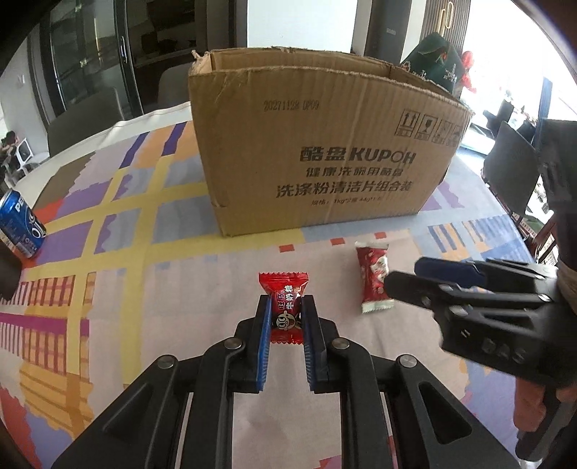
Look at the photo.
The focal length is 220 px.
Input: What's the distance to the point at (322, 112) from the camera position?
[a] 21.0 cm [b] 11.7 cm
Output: [b]
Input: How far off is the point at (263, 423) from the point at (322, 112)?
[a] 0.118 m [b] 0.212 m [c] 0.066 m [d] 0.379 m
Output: [b]
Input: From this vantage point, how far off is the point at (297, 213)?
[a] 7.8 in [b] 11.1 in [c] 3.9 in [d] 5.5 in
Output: [a]
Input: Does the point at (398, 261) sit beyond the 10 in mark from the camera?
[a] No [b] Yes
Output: [a]
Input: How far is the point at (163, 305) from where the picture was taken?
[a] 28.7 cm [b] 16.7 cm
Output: [b]
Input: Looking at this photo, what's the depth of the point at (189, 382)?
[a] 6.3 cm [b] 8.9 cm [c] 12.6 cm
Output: [a]
